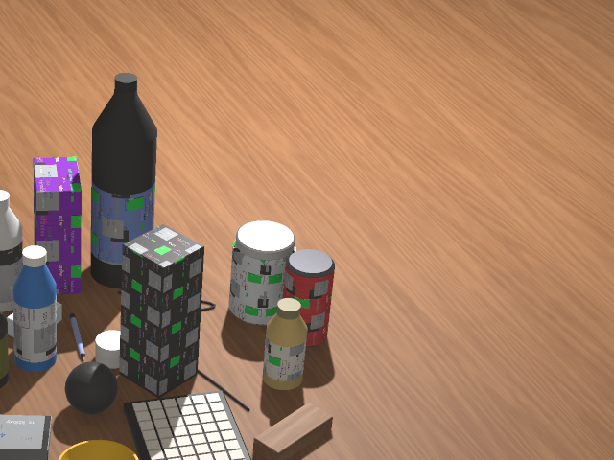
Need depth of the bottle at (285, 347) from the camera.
205 cm
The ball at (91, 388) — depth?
197 cm
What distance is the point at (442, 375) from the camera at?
215 cm
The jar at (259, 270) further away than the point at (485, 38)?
no
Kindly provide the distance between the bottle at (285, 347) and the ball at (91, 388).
26 cm
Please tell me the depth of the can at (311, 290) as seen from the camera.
212 cm
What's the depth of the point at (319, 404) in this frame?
207 cm
